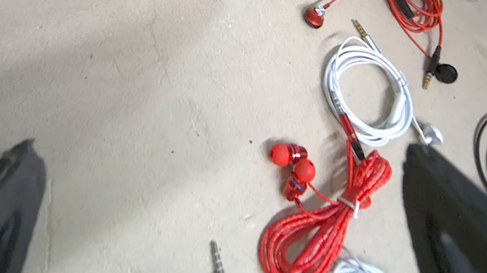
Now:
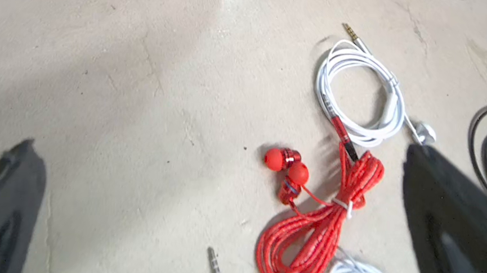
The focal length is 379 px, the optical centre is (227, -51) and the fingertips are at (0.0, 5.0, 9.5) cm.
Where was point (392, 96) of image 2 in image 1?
[400, 96]
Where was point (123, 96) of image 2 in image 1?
[128, 83]
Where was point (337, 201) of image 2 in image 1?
[343, 200]
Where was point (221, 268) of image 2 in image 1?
[224, 262]
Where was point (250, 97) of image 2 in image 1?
[256, 90]
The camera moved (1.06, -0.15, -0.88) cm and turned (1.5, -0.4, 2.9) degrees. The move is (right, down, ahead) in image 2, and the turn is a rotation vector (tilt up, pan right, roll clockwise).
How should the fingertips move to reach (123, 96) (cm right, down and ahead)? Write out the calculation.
Match in image 1: (128, 83)
Lens distortion: small
Without the rotation = (128, 83) rotated by (-1.5, 0.4, -2.9) degrees = (137, 99)
Shift in x = 137 - 123 = 14 px
Pixels from centre = 137 - 227 = -90 px
Depth = (focal length * move right - pixels from centre * move ahead) / shift = (379 * 1.06 - (-90) * (-0.88)) / 14 = (401.74 - 79.2) / 14 = 322.54 / 14 = 23.0 cm
Right of the camera ≈ -6.3 cm
Down from the camera ≈ 8.4 cm
From the fingertips = (right, down, depth) - fingertips = (-6.3, 8.4, 23.0) - (0.0, 5.0, 9.5) = (-6.3, 3.4, 13.5) cm
Would the fingertips close on that exact spot? no
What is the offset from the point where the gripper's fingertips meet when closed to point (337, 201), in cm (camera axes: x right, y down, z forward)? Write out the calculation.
Match in image 1: (343, 200)
Lens distortion: small
Without the rotation = (343, 200) rotated by (-1.5, 0.4, -2.9) degrees = (361, 209)
Shift in x = 361 - 337 = 24 px
Pixels from centre = 361 - 227 = 134 px
Depth = (focal length * move right - pixels from centre * move ahead) / shift = (379 * 1.06 - 134 * (-0.88)) / 24 = (401.74 - (-117.92)) / 24 = 519.66 / 24 = 21.7 cm
Right of the camera ≈ 6.4 cm
Down from the camera ≈ 13.6 cm
From the fingertips = (right, down, depth) - fingertips = (6.4, 13.6, 21.7) - (0.0, 5.0, 9.5) = (6.4, 8.6, 12.2) cm
Would the fingertips close on that exact spot? no
